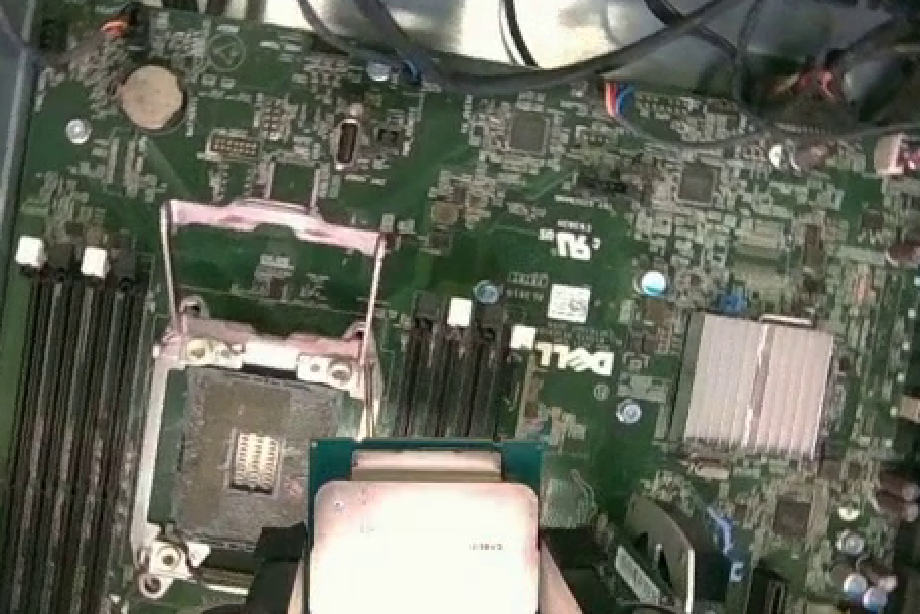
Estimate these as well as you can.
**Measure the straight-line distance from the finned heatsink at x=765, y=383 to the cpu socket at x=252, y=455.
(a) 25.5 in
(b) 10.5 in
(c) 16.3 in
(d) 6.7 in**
d

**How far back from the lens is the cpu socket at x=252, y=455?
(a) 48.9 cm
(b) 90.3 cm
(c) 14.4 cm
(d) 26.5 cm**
d

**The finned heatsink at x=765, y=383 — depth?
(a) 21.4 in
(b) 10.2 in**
b

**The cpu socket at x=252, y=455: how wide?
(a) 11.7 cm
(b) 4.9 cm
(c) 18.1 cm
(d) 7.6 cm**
d

